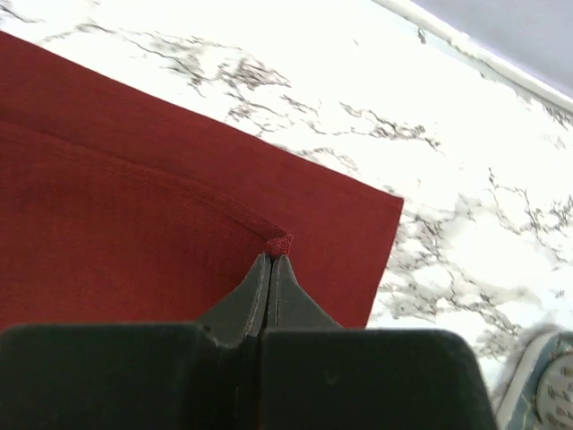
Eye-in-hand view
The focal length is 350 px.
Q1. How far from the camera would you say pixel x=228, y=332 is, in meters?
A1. 0.071 m

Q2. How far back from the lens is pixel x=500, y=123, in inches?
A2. 12.7 in

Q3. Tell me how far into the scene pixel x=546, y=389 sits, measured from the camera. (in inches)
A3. 13.8 in

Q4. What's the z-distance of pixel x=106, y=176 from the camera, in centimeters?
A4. 20.7 cm

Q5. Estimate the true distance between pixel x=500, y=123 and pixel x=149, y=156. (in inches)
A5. 12.0 in

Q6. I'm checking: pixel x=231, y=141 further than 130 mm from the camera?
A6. Yes

